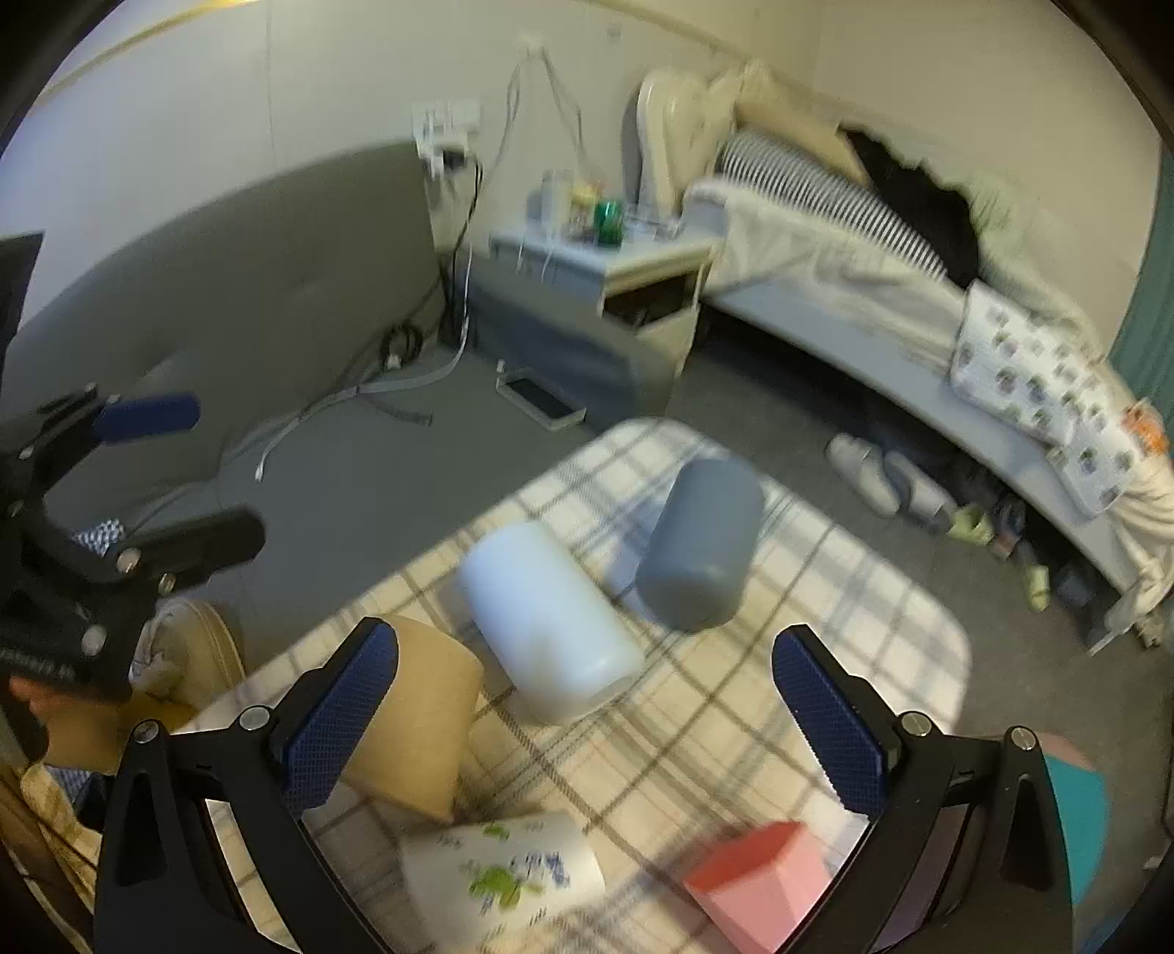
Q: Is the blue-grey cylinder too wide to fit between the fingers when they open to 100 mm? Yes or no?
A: no
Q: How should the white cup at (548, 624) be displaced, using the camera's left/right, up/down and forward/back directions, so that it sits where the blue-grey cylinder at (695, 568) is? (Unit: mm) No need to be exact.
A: right by 81 mm; up by 22 mm; forward by 34 mm
